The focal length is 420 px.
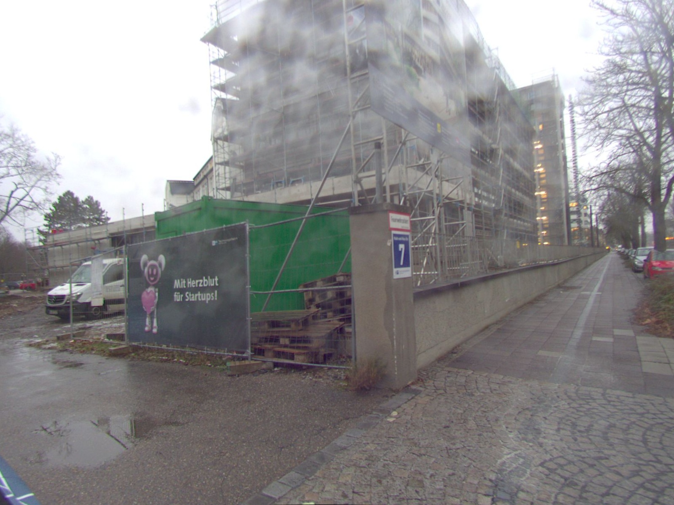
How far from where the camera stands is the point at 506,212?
46.8 metres

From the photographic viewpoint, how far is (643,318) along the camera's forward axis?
851cm

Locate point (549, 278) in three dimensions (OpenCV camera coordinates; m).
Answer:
(7.54, 0.91, 15.21)

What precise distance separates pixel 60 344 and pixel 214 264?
5815 millimetres

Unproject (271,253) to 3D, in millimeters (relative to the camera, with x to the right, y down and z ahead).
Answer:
(-1429, 25, 9030)

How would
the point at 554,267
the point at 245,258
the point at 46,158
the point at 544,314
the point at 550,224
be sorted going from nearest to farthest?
the point at 245,258 → the point at 544,314 → the point at 554,267 → the point at 46,158 → the point at 550,224

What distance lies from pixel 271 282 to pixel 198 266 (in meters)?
2.72

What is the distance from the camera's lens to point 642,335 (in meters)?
7.02

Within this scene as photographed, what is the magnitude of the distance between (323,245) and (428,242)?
453 centimetres

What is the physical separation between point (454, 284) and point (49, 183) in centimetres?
2654

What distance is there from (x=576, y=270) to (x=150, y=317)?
25327 millimetres

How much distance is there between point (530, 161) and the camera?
224ft

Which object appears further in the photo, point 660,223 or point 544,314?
point 660,223

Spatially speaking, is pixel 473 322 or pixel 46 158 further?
pixel 46 158

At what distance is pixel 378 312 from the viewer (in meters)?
7.28

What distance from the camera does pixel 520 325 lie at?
8.07 metres

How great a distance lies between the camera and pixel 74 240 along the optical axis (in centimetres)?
3886

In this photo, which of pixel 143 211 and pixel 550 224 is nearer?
pixel 143 211

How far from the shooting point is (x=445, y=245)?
6.52 meters

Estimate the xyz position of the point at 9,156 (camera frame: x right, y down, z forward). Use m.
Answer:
(-20.18, -5.77, 25.29)

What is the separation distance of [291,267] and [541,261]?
31.6ft

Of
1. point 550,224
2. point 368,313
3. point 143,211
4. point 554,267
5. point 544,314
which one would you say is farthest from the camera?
point 550,224

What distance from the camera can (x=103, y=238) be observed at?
118 feet
